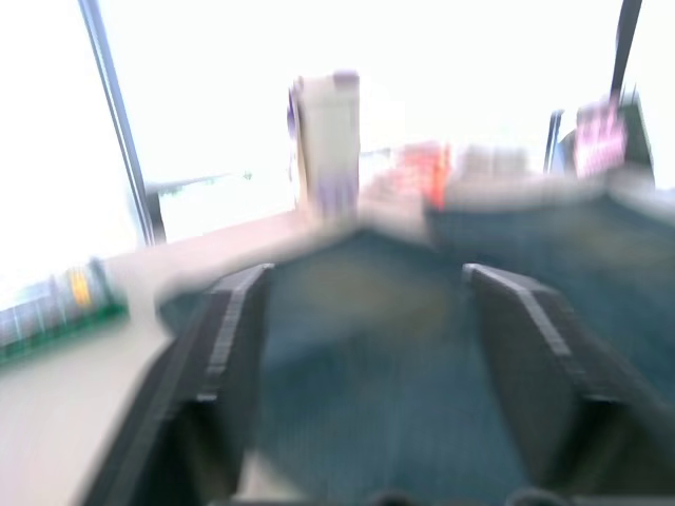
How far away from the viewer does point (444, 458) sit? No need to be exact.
0.22 m.
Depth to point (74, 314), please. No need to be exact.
0.33 m.
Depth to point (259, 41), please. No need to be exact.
0.72 m.
